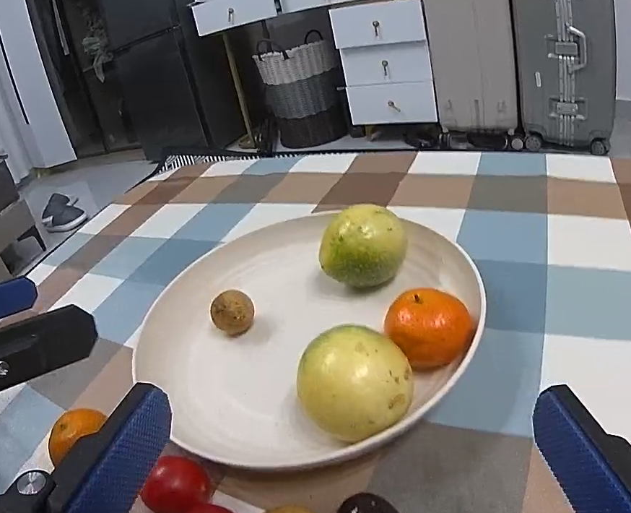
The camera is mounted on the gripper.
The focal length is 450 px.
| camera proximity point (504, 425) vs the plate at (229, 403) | point (504, 425) |
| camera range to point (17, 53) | 99.6 inches |
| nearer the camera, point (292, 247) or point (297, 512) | point (297, 512) |
